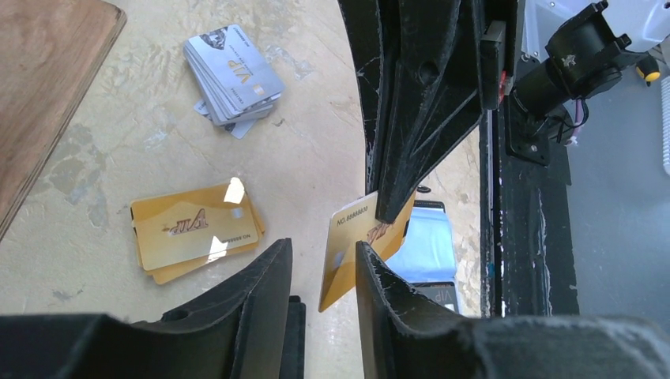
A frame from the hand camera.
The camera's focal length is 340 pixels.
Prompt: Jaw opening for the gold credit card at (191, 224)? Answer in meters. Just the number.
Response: 0.054

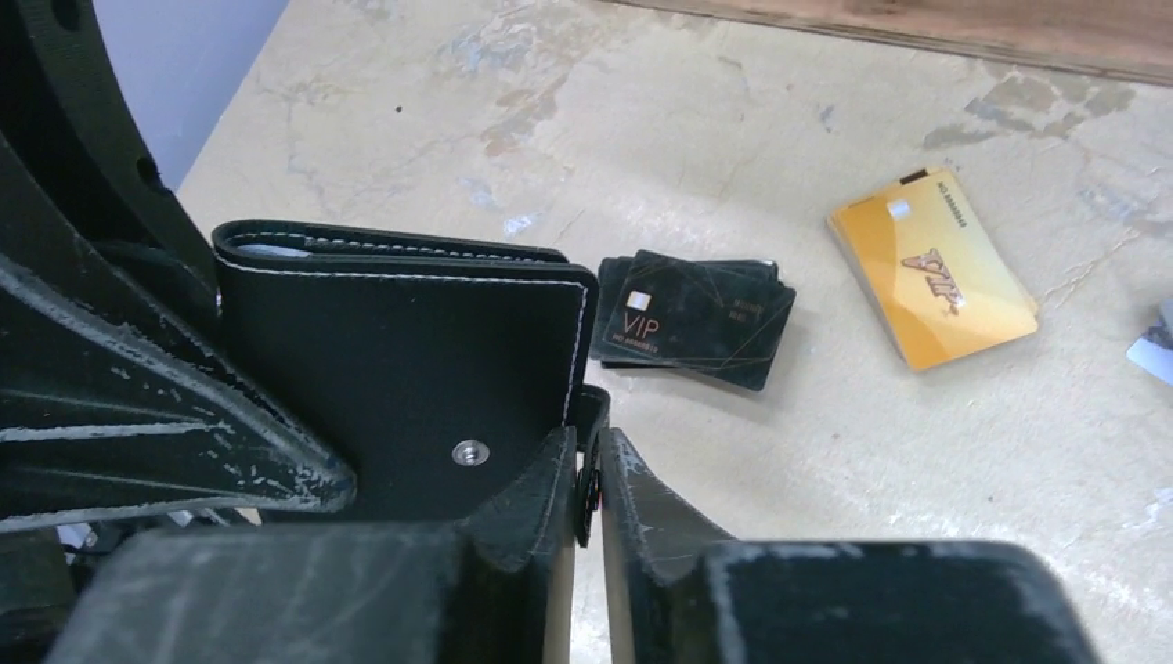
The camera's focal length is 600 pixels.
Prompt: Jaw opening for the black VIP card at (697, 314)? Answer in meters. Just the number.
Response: 0.053

